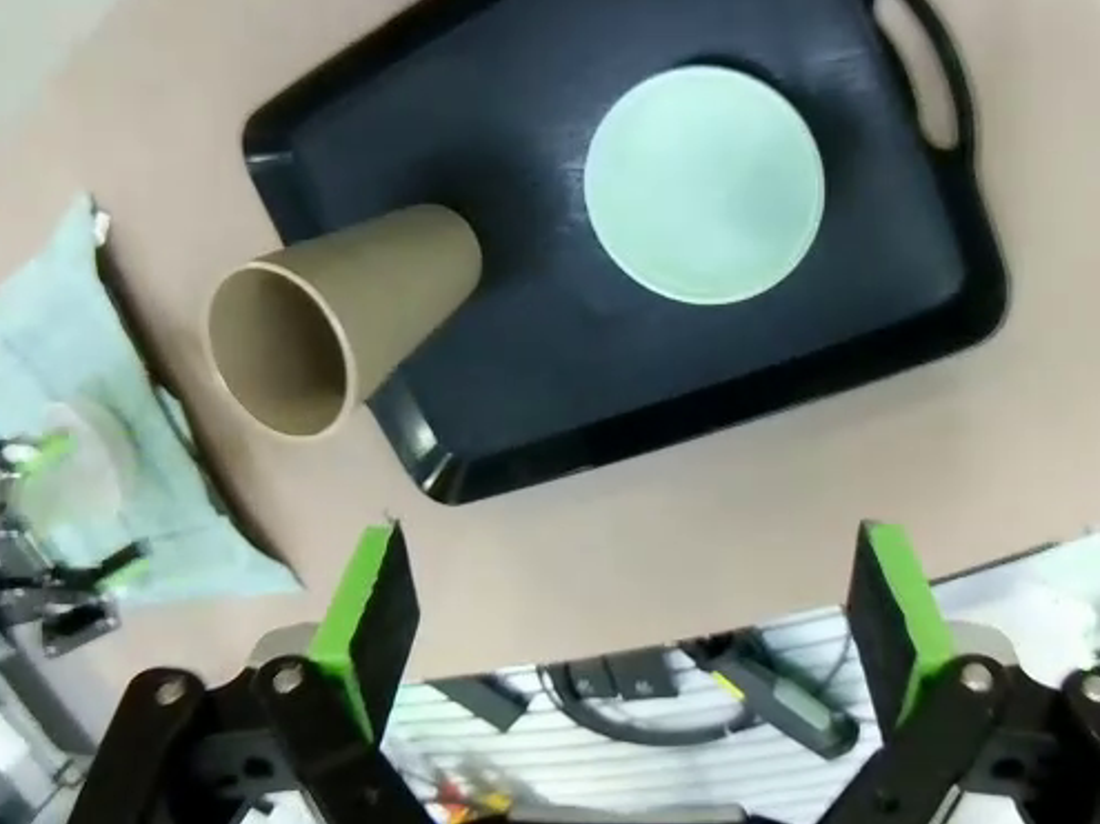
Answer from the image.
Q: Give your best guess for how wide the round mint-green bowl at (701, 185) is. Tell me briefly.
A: Somewhere near 0.11 metres.
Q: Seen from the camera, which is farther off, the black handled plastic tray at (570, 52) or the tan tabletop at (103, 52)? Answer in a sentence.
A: The tan tabletop lies farther out.
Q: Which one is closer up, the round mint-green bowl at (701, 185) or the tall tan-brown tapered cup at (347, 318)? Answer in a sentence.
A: The tall tan-brown tapered cup is closer to the camera.
